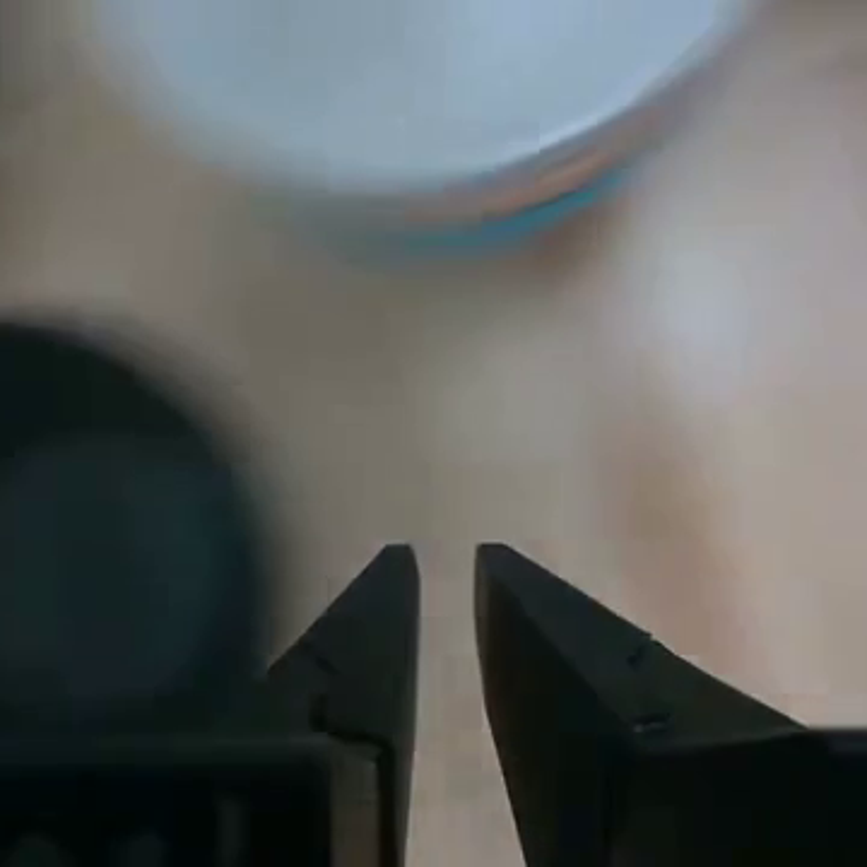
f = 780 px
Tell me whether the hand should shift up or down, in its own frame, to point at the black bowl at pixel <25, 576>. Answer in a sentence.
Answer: To aim directly at the black bowl at pixel <25, 576>, the end effector must shift, in its own frame, down.
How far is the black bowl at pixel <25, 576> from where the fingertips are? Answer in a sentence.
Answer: Distance from the claw tips to the black bowl at pixel <25, 576> is estimated at 203 millimetres.
